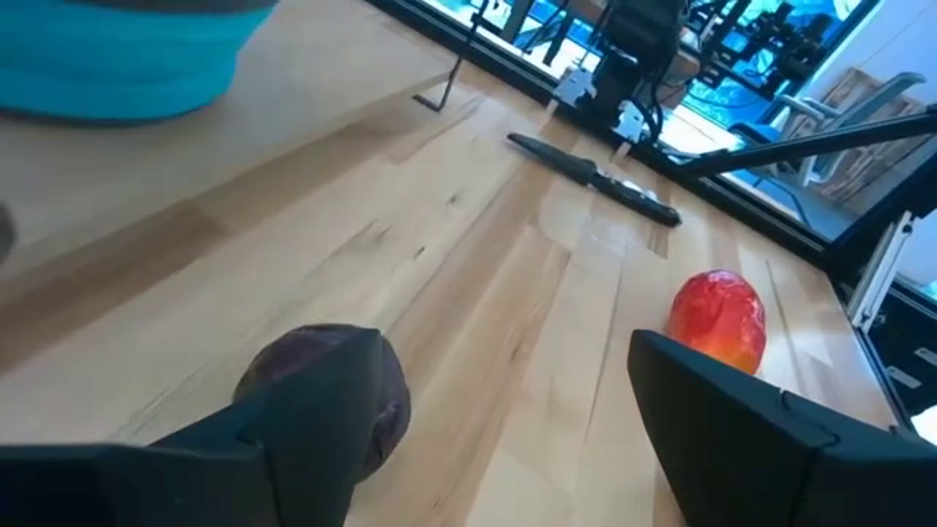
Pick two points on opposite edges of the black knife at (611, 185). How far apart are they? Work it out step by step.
Physical size ≈ 20.0 cm
Endpoints: (510, 134), (679, 219)
Apparent size = √((679 - 510)² + (219 - 134)²) = 189 px
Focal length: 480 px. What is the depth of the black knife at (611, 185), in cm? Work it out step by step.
Depth = focal length · physical size / apparent size = 480 · 20.0 / 189 = 50.8 cm
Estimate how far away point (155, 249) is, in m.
0.232
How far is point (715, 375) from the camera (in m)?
0.080
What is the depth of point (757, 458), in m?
0.067
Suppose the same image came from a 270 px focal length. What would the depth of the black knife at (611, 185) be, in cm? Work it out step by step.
Depth = focal length · physical size / apparent size = 270 · 20.0 / 189 = 28.6 cm
